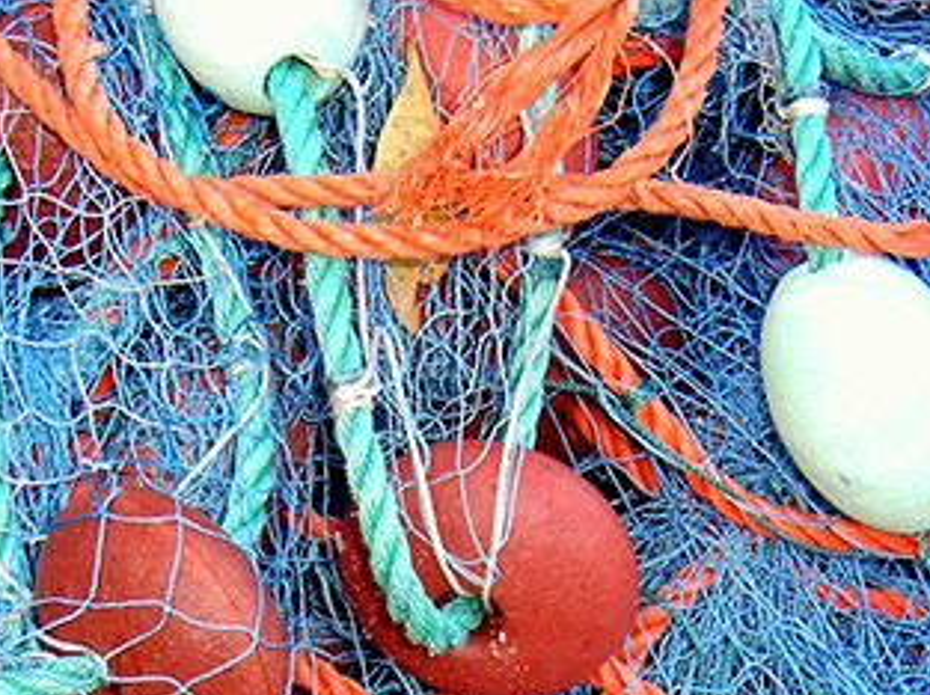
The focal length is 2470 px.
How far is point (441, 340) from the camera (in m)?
0.868
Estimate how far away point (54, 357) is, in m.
0.860
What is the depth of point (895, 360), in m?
0.843
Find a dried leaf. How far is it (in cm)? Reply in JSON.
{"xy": [393, 155], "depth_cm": 85.7}
